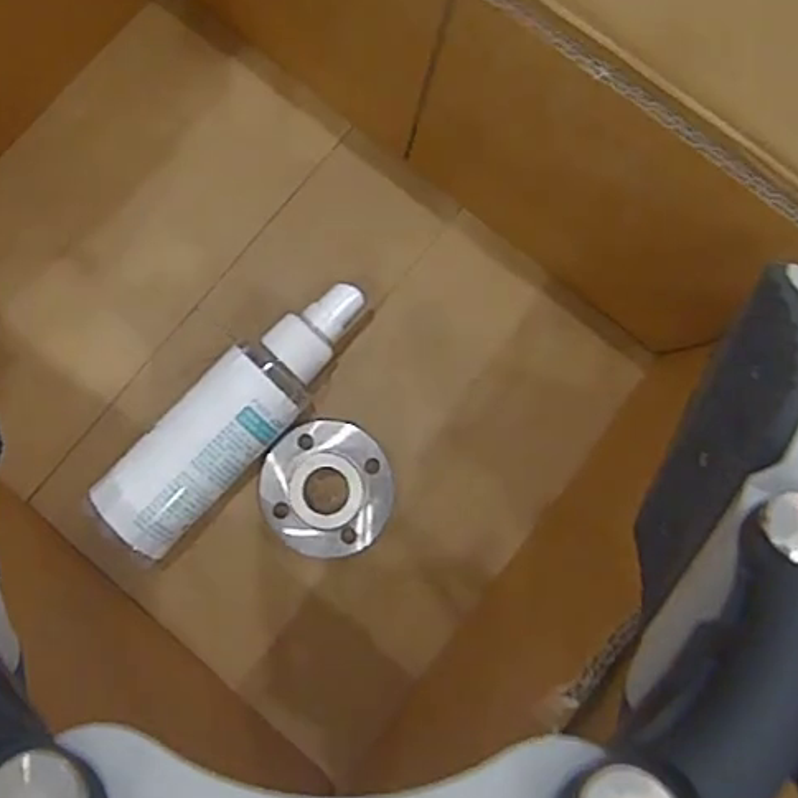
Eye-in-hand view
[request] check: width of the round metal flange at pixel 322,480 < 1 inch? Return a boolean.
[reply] false
